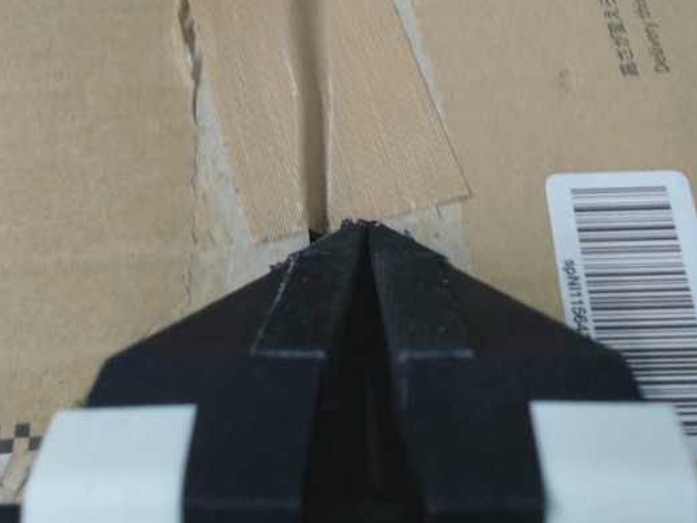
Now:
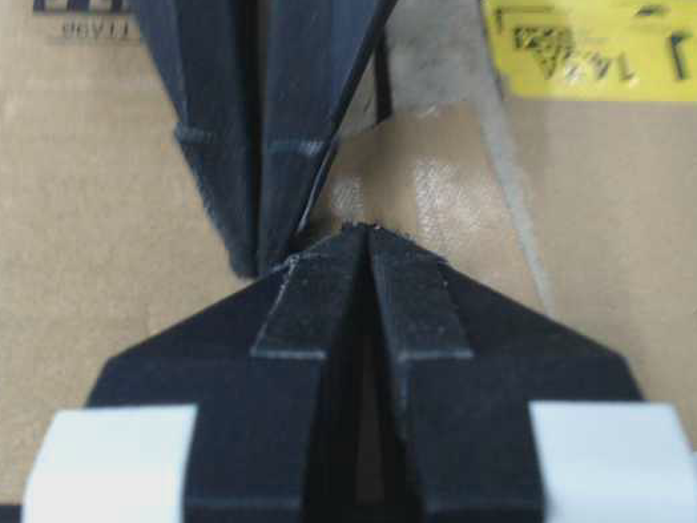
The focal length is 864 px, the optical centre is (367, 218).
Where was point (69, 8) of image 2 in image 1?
out of view
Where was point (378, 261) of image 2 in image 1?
on the gripper
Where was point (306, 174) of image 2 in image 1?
moved
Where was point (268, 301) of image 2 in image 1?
on the gripper
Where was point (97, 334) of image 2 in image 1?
[46, 114]
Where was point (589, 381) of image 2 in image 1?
on the gripper
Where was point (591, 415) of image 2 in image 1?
on the gripper
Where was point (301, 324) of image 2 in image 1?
on the gripper
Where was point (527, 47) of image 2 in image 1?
out of view
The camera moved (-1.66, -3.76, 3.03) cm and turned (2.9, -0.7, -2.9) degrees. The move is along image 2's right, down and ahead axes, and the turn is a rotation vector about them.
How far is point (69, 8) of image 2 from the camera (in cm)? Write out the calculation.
Same point in image 1: out of view, so can't triangulate
Depth by eye ≈ 19.7 cm
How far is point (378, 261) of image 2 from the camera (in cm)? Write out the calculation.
Same point in image 1: it moves with the camera, so can't triangulate
Depth by eye ≈ 13.7 cm
